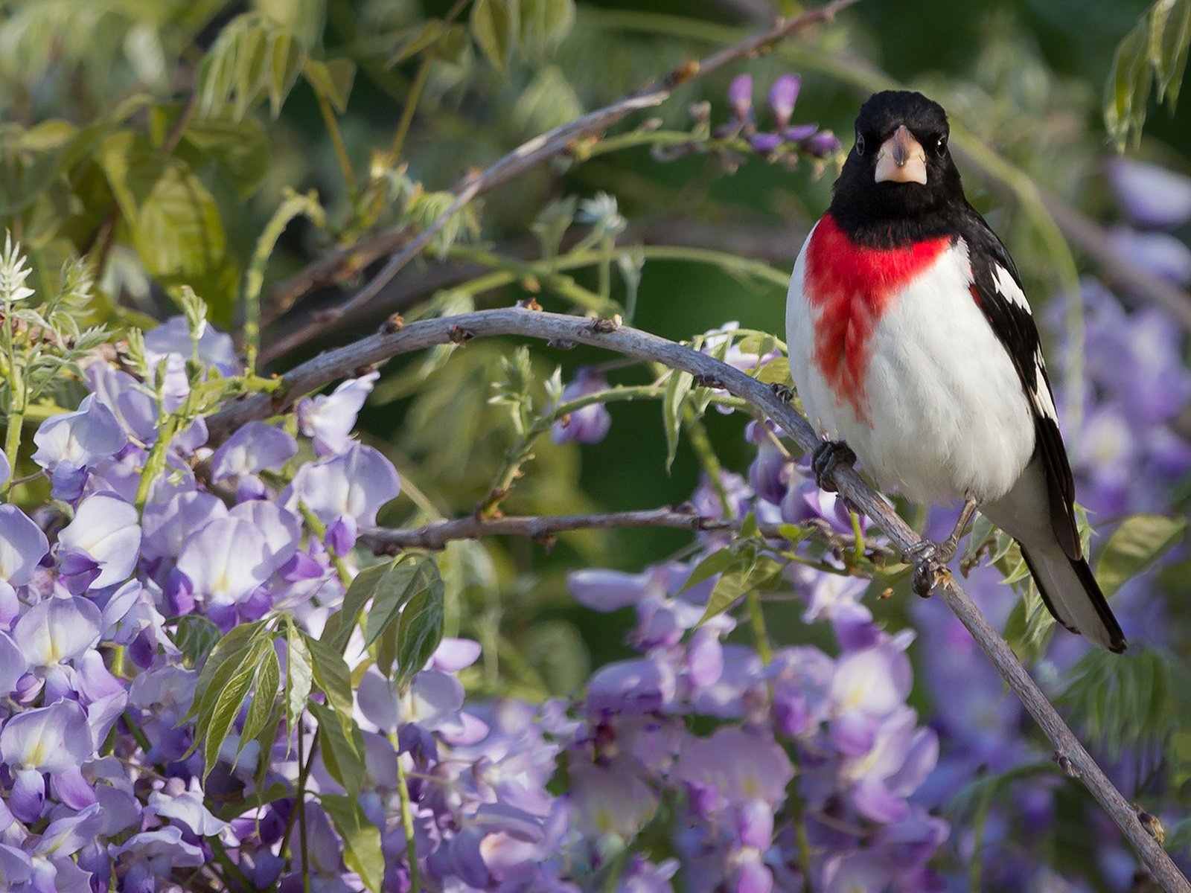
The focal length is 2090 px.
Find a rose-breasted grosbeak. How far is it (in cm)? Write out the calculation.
Pixel: (934, 353)
Edge pixels: (857, 119), (1096, 643)
Size in the image = sqrt((1096 - 857)^2 + (643 - 119)^2) = 576 px
Physical size ≈ 16.5 cm
Depth = focal length * physical size / size in the image = 2090 * 16.5 / 576 = 59.9 cm
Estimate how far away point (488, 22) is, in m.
0.622
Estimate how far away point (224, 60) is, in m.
0.628
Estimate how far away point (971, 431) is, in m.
0.592
